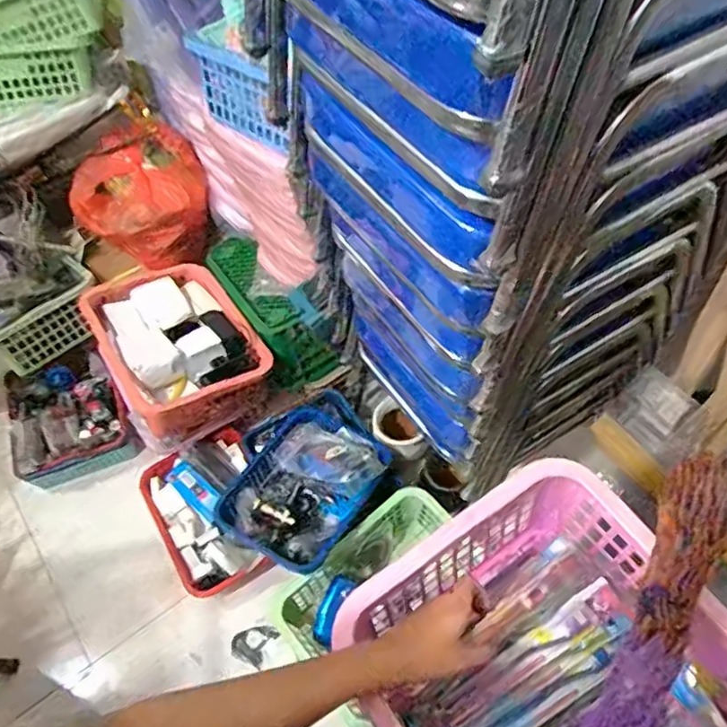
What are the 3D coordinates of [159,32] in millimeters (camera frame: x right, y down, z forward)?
(-427, -692, 1324)

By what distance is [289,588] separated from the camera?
139.1 centimetres

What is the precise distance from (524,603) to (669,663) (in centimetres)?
13.0

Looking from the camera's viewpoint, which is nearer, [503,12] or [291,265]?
[503,12]

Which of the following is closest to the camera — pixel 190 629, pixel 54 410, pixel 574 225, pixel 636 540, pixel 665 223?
pixel 574 225

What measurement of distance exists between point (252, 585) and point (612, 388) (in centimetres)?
90.1

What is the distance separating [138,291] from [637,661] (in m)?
1.301

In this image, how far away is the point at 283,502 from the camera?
134.1 centimetres

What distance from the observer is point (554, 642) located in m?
0.637

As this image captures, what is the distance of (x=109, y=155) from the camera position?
1657 mm

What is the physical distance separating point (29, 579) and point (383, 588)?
124.2cm

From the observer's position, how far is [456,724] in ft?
1.993

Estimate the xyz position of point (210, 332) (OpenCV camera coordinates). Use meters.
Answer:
(-0.355, -0.072, 1.467)

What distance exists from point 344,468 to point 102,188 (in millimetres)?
980

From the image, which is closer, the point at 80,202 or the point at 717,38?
the point at 717,38

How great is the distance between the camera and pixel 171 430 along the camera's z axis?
1483 mm

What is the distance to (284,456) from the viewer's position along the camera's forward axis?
56.13 inches

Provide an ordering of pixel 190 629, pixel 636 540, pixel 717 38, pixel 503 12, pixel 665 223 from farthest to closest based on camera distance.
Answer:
1. pixel 190 629
2. pixel 665 223
3. pixel 636 540
4. pixel 717 38
5. pixel 503 12

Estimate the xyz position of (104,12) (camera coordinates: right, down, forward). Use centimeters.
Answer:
(-63.8, -86.6, 156.0)

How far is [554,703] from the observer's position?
0.620 m

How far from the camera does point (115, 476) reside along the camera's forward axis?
1569 mm

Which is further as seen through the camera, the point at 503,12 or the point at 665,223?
the point at 665,223

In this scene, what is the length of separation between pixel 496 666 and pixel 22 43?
1.661 meters
